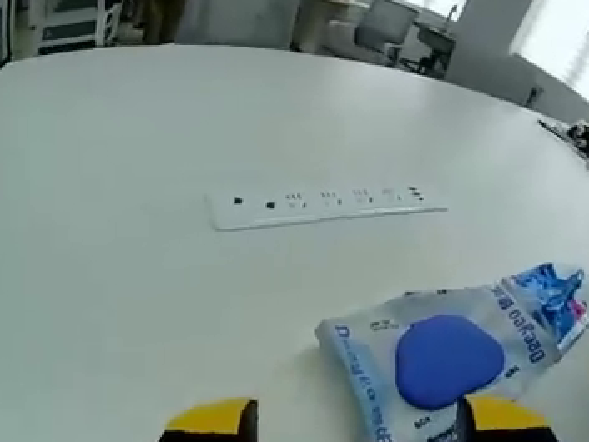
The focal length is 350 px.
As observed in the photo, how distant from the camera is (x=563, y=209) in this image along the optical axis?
54.8cm

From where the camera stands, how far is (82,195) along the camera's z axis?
0.312m

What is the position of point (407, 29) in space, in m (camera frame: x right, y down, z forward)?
(0.856, -1.602, 2.479)

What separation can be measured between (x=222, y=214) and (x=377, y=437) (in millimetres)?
235

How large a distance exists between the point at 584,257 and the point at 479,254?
26.7 cm

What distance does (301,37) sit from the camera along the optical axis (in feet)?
11.379

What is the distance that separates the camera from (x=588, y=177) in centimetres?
80.5

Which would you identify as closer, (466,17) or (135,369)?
(135,369)

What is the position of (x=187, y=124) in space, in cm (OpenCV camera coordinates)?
(-14.6, -12.9, 44.7)

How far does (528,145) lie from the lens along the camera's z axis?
0.788m

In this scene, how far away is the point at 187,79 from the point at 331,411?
1.831 ft

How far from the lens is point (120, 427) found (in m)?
0.172

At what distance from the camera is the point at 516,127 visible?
90.3 cm

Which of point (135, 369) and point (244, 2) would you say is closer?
point (135, 369)

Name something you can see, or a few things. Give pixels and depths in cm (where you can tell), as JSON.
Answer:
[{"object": "tissue pack", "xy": [549, 296]}, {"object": "white power strip", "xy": [327, 204], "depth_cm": 37.7}]

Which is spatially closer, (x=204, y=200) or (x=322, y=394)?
(x=322, y=394)

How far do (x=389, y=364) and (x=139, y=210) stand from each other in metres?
0.257

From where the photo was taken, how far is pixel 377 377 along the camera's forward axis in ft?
0.721
